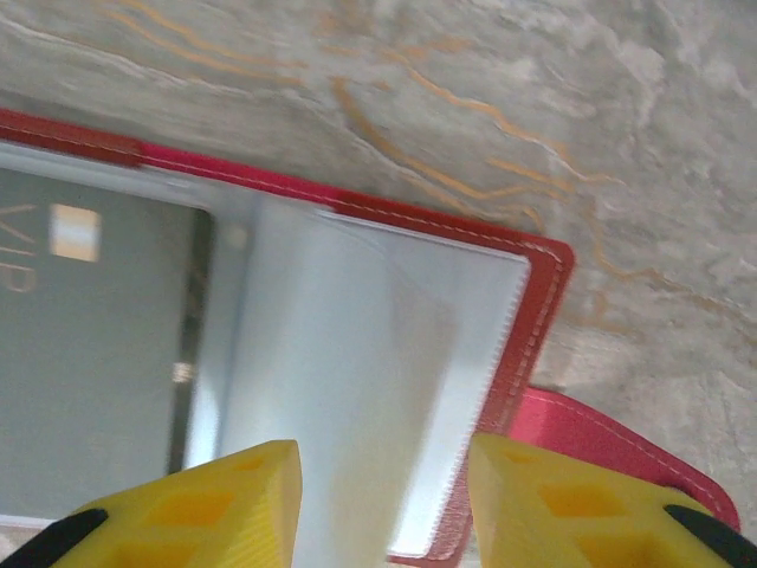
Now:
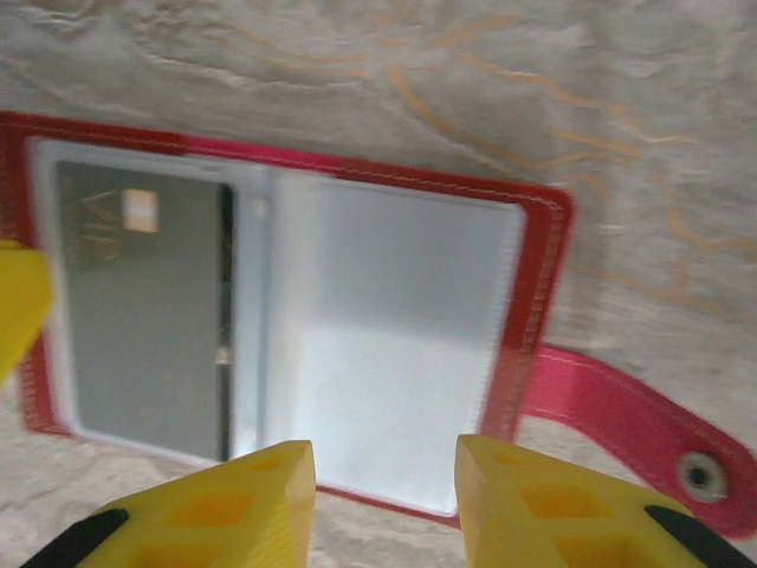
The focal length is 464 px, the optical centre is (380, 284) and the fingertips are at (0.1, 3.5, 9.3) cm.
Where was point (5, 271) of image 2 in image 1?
out of view
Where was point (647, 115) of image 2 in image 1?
[581, 154]
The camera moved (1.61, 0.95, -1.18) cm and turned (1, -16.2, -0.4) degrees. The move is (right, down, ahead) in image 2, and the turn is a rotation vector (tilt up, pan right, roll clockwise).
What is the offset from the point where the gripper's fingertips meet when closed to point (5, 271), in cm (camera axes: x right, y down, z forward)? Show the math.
In image 1: out of view, so can't triangulate
Depth ≈ 10.2 cm
Right of the camera ≈ -8.4 cm
Down from the camera ≈ -0.3 cm
From the fingertips = (right, down, depth) − fingertips = (-8.4, -0.3, 10.2) − (0.1, 3.5, 9.3) = (-8.5, -3.8, 0.9) cm
Is that point where the fingertips would close? no
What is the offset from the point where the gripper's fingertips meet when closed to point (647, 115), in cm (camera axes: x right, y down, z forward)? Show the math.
In image 1: (581, 154)
Lens distortion: small
With the camera's turn undone = (581, 154) rotated by (-1, 16.2, 0.4) degrees = (764, 141)
Parallax in x = 764 − 647 = 117 px
Pixels from centre = 764 − 380 = 384 px
Depth = (focal length × move right − pixels from centre × move ahead) / parallax = (464 × 1.61 − 384 × (-1.18)) / 117 = (747.04 − (-453.12)) / 117 = 1200.16 / 117 = 10.3 cm
Right of the camera = (x − centre x) × depth / focal length = (647 − 380) × 10.3 / 464 = 5.9 cm
Down from the camera = (y − centre y) × depth / focal length = (115 − 284) × 10.3 / 464 = -3.8 cm
From the fingertips = (right, down, depth) − fingertips = (5.9, -3.8, 10.3) − (0.1, 3.5, 9.3) = (5.8, -7.3, 1.0) cm
Is that point where the fingertips would close? no
